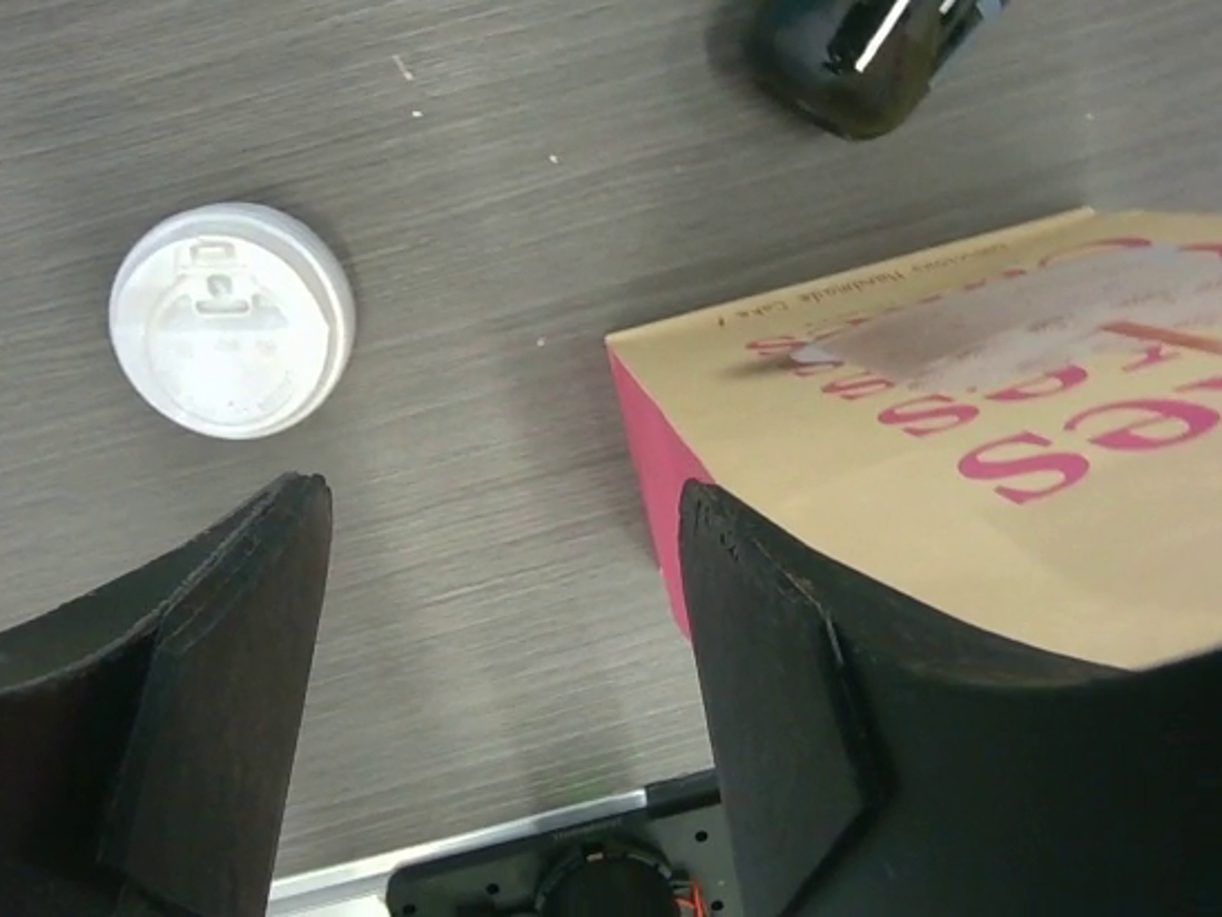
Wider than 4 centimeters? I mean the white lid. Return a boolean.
True
